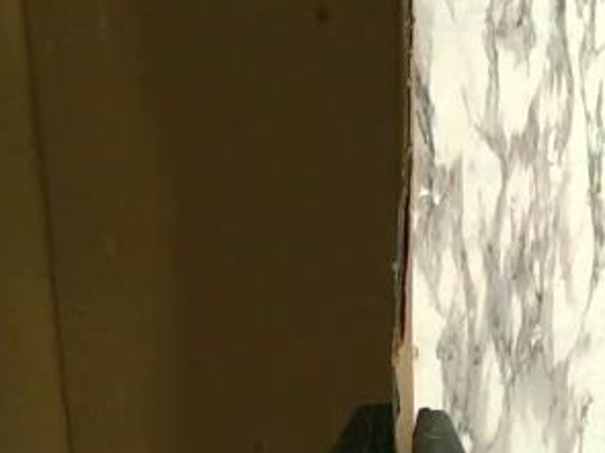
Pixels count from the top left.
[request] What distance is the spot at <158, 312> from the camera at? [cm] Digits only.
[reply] 18.9
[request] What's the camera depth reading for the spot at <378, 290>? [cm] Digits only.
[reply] 15.7
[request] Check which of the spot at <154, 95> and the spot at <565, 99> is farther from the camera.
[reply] spot at <565, 99>
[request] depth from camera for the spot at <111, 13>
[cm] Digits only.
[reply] 18.8
